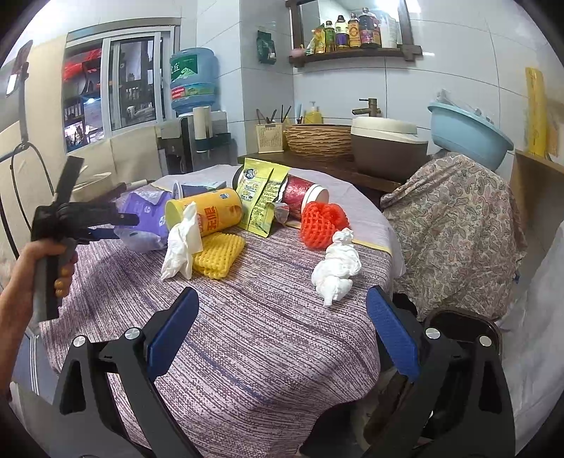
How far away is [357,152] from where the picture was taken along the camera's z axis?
62.5cm

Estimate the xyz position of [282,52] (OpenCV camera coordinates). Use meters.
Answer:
(0.001, -1.041, 0.976)

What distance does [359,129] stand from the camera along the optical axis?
1.907 feet

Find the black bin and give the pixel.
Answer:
(462, 328)

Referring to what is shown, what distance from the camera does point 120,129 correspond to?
928 mm

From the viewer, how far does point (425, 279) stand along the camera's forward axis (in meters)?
0.588

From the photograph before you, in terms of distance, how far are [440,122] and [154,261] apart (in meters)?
0.820

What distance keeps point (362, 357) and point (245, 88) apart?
1.148m

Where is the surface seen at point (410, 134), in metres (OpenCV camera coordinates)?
(0.408, -0.297, 0.556)

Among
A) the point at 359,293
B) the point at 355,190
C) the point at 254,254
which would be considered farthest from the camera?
the point at 355,190

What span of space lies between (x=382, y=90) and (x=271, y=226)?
0.960 metres

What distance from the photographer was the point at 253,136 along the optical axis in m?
1.067

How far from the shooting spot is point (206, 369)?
150 mm

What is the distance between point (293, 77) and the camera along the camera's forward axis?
110.8cm

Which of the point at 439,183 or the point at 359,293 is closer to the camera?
the point at 359,293

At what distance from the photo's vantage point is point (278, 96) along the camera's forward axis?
3.559 ft

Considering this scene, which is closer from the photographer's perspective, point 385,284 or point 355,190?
point 385,284

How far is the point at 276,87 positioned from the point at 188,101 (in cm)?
49.3
